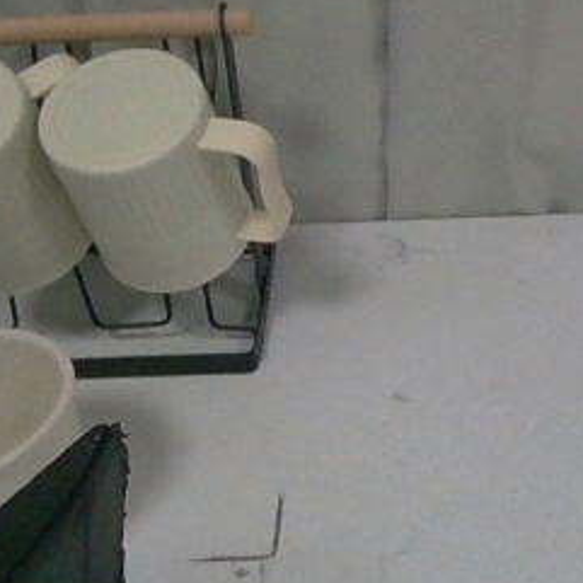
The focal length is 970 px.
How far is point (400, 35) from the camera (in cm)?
55.1
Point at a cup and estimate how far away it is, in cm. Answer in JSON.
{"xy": [136, 141], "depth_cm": 41.4}
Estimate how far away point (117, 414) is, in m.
0.49
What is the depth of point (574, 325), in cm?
54.4
